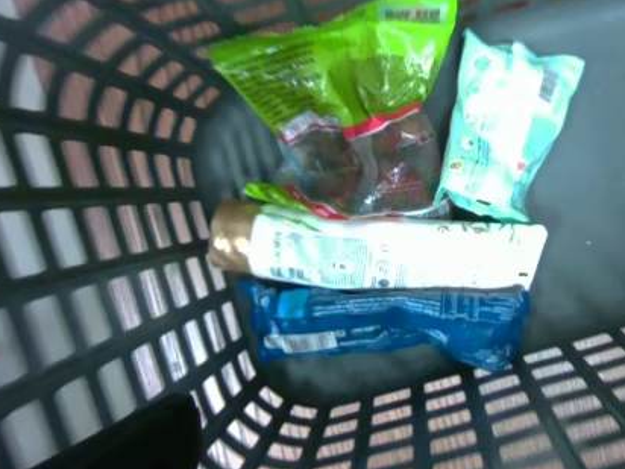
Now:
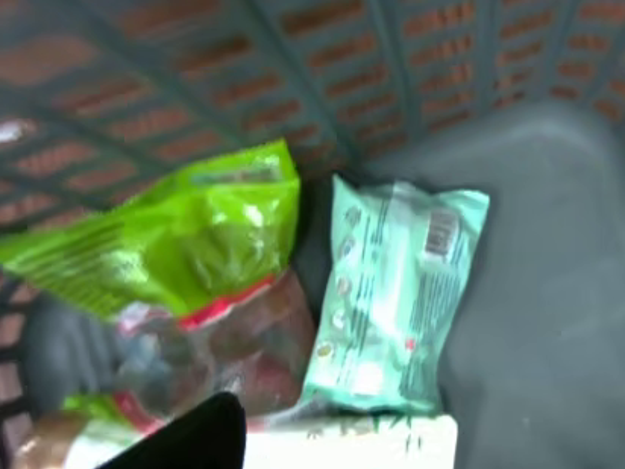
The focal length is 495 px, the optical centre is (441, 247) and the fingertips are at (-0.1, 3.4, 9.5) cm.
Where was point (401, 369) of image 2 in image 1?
[513, 185]
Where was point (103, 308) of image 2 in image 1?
[276, 117]
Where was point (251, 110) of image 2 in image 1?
out of view
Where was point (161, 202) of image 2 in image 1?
[344, 28]
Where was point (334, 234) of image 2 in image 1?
[461, 77]
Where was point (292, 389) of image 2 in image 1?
[424, 195]
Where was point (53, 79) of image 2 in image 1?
out of view
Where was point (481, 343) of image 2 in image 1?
[562, 180]
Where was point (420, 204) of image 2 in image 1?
[533, 61]
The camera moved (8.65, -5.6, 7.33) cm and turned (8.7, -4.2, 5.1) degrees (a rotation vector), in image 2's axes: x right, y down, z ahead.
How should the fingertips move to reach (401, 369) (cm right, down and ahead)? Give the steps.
In image 1: (513, 185)
Lens distortion: small
Without the rotation = (513, 185) rotated by (-8.7, 4.2, -5.1) degrees = (547, 252)
Shift in x = 547 - 401 = 146 px
Pixels from centre = 547 - 441 = 106 px
Depth = (focal length * move right - pixels from centre * move ahead) / shift = (495 * 8.65 - 106 * 7.33) / 146 = (4281.75 - 776.98) / 146 = 3504.77 / 146 = 24.0 cm
Right of the camera = (x - centre x) * depth / focal length = (401 - 441) * 24.0 / 495 = -1.9 cm
Down from the camera = (y - centre y) * depth / focal length = (369 - 247) * 24.0 / 495 = 5.9 cm
Offset = (right, down, depth) - fingertips = (-1.9, 5.9, 24.0) - (-0.1, 3.4, 9.5) = (-1.8, 2.5, 14.5) cm
Would closing now pinch that exact spot? no
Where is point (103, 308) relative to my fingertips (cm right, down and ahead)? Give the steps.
In image 1: (276, 117)
Lens distortion: small
Without the rotation = (276, 117) rotated by (-8.7, 4.2, -5.1) degrees = (312, 209)
Shift in x = 312 - 103 = 209 px
Pixels from centre = 312 - 441 = -129 px
Depth = (focal length * move right - pixels from centre * move ahead) / shift = (495 * 8.65 - (-129) * 7.33) / 209 = (4281.75 - (-945.57)) / 209 = 5227.32 / 209 = 25.0 cm
Right of the camera ~ -17.3 cm
Down from the camera ~ 3.1 cm
Offset = (right, down, depth) - fingertips = (-17.3, 3.1, 25.0) - (-0.1, 3.4, 9.5) = (-17.2, -0.3, 15.5) cm
Would closing now pinch that exact spot? no
